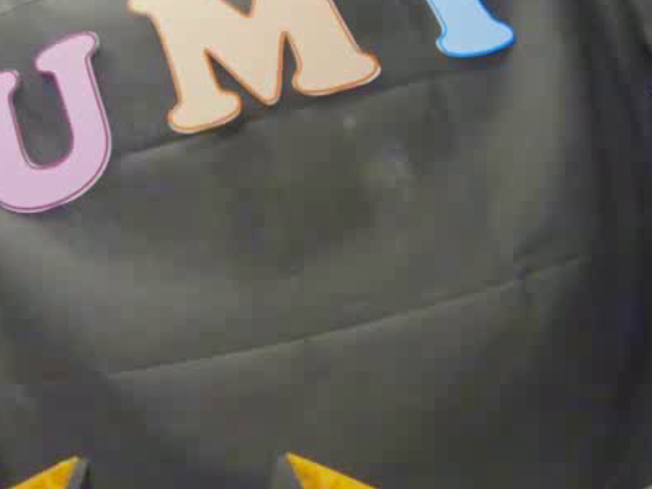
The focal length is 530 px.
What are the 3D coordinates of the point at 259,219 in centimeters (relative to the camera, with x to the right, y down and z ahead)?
(-9.3, -3.9, 73.4)

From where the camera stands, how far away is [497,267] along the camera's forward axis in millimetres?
750

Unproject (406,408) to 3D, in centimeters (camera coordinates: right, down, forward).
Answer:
(12.4, 26.3, 71.4)

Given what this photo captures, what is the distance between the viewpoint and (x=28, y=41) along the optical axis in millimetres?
774

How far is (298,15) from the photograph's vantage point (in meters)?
0.781

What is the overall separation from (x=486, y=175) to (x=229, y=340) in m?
0.464

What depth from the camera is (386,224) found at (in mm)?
745

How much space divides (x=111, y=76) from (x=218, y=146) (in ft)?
0.781

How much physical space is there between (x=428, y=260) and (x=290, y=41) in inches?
17.17

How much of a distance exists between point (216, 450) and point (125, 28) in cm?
78.9

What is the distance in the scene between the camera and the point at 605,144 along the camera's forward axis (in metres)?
0.803

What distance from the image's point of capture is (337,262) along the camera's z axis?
2.397 feet

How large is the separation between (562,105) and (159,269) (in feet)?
2.342

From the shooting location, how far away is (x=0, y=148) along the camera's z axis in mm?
743

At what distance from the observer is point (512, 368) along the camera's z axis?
738 mm

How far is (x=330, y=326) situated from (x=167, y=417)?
0.891 ft

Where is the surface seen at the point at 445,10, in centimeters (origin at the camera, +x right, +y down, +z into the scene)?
(23.0, -44.6, 80.8)

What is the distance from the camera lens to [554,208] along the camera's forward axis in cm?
77.0
